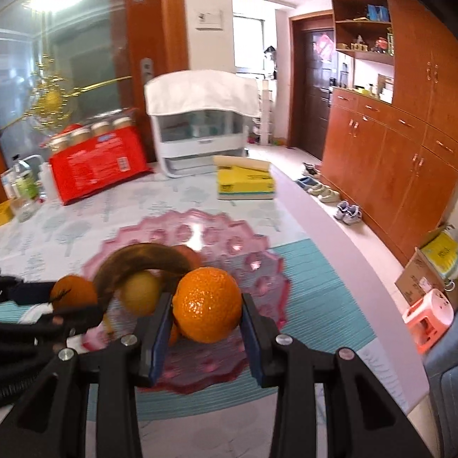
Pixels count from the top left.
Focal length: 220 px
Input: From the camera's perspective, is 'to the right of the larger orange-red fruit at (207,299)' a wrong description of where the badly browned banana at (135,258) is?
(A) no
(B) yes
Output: B
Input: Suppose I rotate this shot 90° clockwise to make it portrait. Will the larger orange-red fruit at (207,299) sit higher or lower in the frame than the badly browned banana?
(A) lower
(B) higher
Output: A
